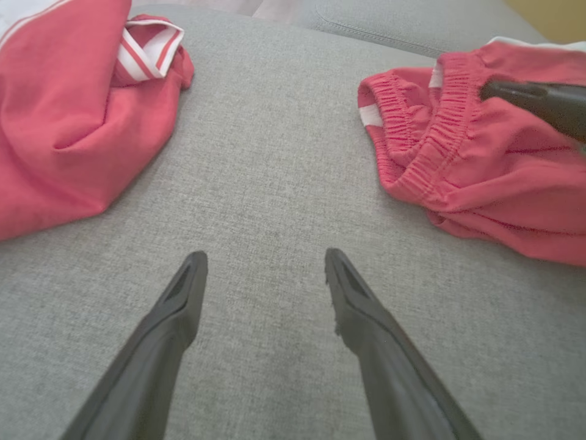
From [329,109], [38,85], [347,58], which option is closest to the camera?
[38,85]

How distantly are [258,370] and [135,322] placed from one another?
5.6 cm

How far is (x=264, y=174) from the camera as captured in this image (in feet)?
0.58

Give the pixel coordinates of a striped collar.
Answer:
[149, 49]

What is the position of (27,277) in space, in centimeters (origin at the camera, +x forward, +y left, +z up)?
(12.0, 12.0, -2.6)

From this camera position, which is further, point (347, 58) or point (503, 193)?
point (347, 58)

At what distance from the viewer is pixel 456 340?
0.458 feet

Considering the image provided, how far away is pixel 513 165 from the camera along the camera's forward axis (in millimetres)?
162

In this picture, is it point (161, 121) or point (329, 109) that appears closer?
point (161, 121)

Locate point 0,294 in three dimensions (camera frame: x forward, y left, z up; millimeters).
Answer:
(115, 128, -33)

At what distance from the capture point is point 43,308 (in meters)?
0.12

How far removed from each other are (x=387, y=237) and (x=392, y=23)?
51.7cm

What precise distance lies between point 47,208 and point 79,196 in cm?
1.4

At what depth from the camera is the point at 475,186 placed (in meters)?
0.16

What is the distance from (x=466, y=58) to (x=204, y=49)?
206mm

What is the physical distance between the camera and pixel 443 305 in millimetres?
148

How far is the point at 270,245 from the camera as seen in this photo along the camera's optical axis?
14.9 cm

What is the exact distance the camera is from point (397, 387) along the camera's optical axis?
62 millimetres
